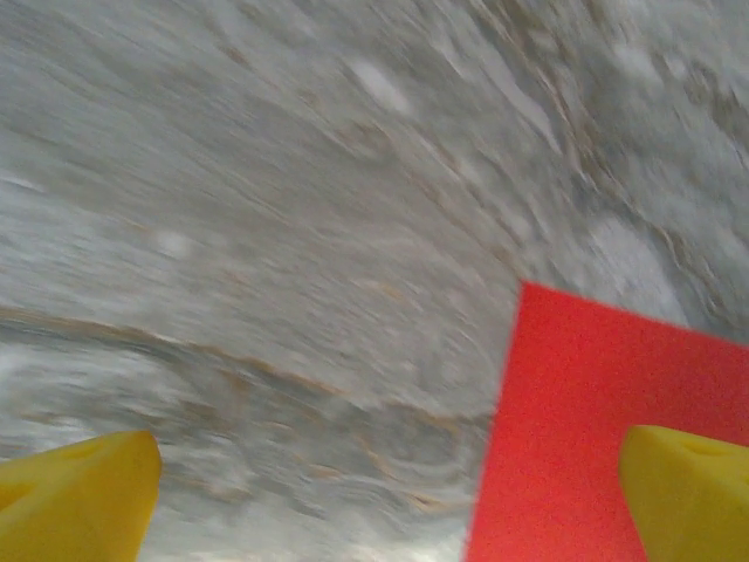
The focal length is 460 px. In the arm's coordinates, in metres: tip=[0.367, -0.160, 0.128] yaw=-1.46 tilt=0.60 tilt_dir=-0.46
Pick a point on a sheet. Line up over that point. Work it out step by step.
Sheet: pixel (609, 434)
Where the gripper would land: (298, 375)
Offset right in the picture ≈ 0.170 m
Offset up in the picture ≈ -0.043 m
Picture right, in the arm's axes = (cos(yaw), sin(yaw)) = (cos(-1.46), sin(-1.46)) = (0.111, -0.994)
Picture up, in the arm's axes = (-sin(yaw), cos(yaw)) = (0.994, 0.111)
Move = offset right * picture right + offset up * picture up = 0.170 * (0.111, -0.994) + (-0.043) * (0.994, 0.111) = (-0.024, -0.174) m
New position = tip + move = (0.367, -0.160) + (-0.024, -0.174) = (0.343, -0.334) m
Distance to move = sqrt((-0.024)^2 + (-0.174)^2) = 0.176 m
Lined up already (within 0.02 m)? 0.176 >= 0.02, so no
